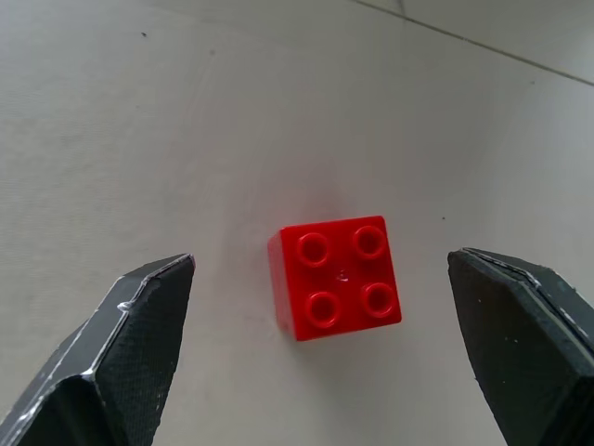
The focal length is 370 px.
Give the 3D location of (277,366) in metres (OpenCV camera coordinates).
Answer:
(-0.005, 0.047, 0.121)

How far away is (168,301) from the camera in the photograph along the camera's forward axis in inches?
3.18

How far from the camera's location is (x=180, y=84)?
5.18 inches

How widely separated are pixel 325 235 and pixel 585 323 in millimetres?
61

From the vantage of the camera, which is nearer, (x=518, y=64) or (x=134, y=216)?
(x=134, y=216)

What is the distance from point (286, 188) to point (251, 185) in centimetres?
1.2

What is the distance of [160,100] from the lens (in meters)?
0.129

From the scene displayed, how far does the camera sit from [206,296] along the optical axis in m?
0.120

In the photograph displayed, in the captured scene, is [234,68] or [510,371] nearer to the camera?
[510,371]

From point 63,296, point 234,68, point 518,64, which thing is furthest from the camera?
point 518,64

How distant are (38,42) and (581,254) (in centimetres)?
22.8

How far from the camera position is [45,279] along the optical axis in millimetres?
112

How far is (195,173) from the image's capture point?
0.416 feet

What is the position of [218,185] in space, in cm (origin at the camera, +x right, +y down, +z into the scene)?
(-2.5, -1.3, 12.7)

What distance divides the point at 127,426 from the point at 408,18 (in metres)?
0.178

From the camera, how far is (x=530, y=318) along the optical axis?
6.6cm

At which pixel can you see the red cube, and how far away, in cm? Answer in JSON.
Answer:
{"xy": [339, 277], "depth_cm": 10.4}

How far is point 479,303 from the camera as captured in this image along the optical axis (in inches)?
3.28
